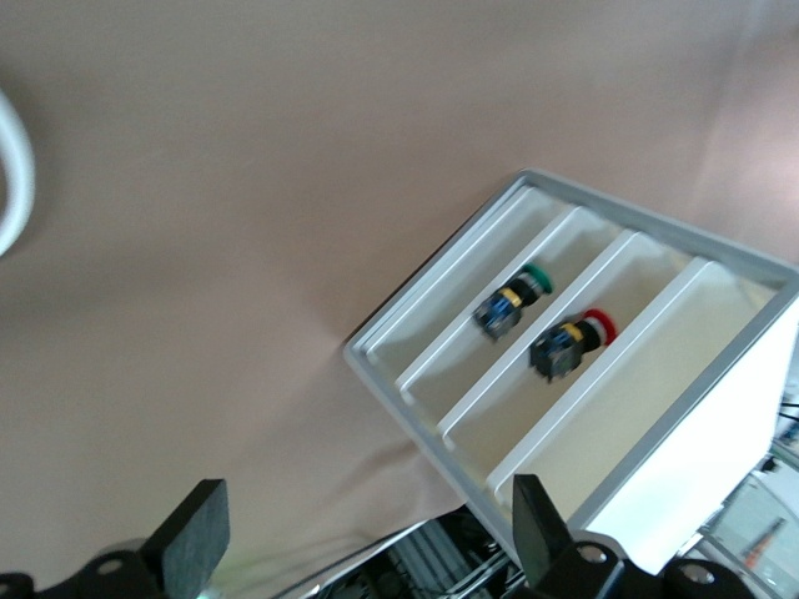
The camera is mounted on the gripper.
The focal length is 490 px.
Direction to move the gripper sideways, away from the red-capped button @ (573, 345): left.
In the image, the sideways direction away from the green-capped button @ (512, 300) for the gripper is left.
